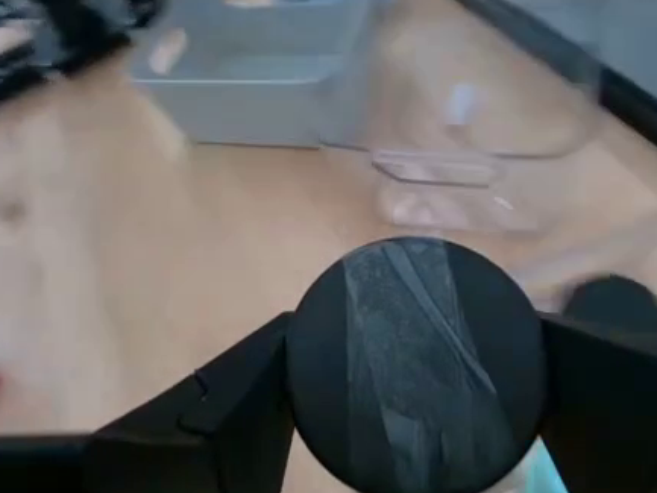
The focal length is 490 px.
Question: From this vantage point, how far off is the spot at x=392, y=474?
Answer: 7.8 cm.

Question: distance camera the spot at x=311, y=252
Answer: 38.6 cm.

Question: Please estimate how far the spot at x=287, y=78 lies from the spot at x=301, y=138.
Answer: 10.5 cm.

Question: How far away does the spot at x=301, y=138 sit from the point where this was shot?
Answer: 43.2 cm.

Question: Which one is closer to the lens, the spot at x=627, y=446 or the spot at x=287, y=78, in this image?
Answer: The spot at x=627, y=446.

